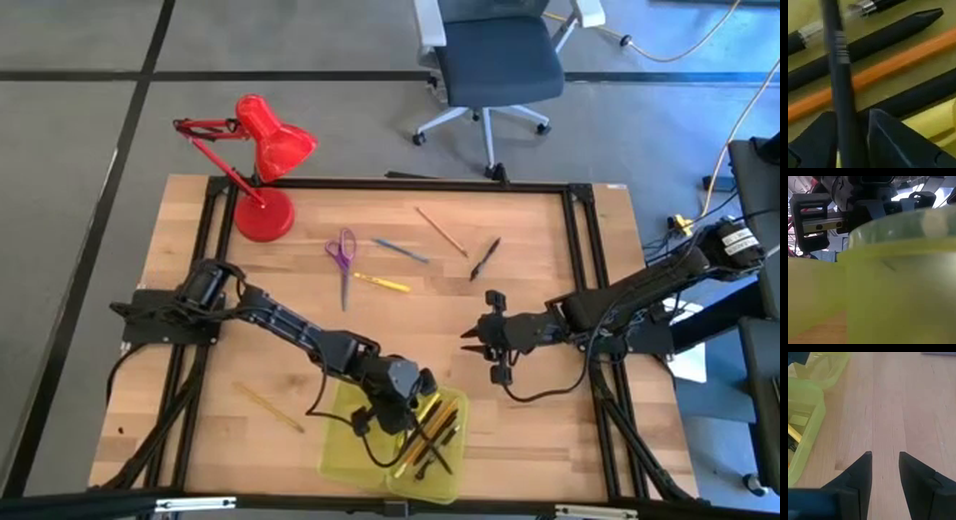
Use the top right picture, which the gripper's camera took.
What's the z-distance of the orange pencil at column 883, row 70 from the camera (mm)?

about 152 mm

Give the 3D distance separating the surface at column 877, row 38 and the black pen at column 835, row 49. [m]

about 0.02 m

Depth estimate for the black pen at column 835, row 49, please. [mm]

about 150 mm

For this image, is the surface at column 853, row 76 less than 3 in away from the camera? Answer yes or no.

no

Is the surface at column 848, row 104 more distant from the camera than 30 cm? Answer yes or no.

no

